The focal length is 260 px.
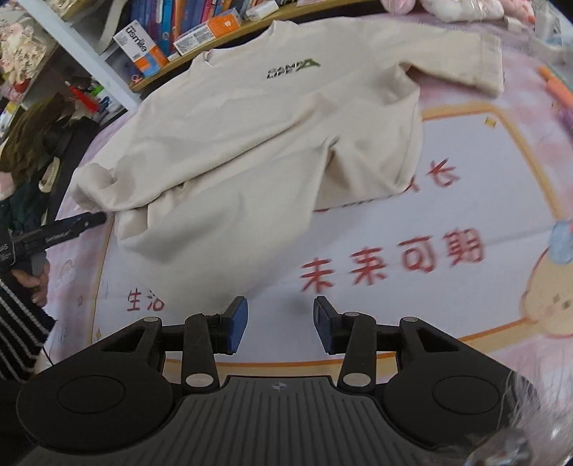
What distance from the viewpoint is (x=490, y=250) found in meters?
0.148

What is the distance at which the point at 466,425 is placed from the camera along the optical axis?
3.4cm

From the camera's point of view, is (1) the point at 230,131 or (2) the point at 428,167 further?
(1) the point at 230,131

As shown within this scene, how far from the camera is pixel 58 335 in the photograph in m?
0.306

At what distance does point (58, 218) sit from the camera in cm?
48.2

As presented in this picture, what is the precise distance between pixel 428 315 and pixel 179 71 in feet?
2.139

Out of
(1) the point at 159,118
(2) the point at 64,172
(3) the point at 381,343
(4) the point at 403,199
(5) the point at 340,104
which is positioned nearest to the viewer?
(3) the point at 381,343

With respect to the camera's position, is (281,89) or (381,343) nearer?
(381,343)

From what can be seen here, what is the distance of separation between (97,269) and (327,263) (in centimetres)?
31.6

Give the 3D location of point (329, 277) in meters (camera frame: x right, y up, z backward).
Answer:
(0.038, -0.028, -0.189)

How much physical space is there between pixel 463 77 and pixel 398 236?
22.5cm

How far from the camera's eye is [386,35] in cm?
29.0

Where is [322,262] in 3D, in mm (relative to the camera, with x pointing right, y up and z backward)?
(34, -17, -196)

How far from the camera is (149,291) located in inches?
10.09

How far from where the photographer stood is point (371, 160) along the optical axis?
0.675 feet

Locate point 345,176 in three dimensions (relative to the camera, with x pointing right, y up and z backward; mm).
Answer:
(53, 49, -198)

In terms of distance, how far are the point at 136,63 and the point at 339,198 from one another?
563mm

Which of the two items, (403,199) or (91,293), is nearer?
(403,199)

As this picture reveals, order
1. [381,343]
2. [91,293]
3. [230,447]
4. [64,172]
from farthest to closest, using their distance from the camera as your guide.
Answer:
[64,172] → [91,293] → [381,343] → [230,447]

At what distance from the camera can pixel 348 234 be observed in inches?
7.72

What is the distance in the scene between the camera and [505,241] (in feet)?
0.472
